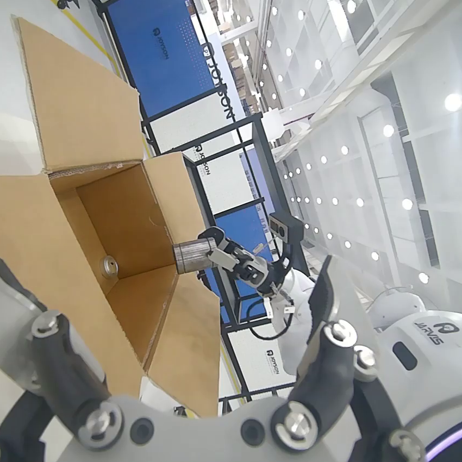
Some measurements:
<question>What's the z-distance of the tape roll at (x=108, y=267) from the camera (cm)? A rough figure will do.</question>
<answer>55</answer>
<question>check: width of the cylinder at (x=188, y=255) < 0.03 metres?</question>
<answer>Nope.</answer>
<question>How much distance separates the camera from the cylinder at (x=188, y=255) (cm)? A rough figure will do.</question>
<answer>41</answer>
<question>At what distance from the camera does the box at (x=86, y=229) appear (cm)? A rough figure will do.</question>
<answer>53</answer>
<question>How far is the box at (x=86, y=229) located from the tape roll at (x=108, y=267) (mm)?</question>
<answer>91</answer>
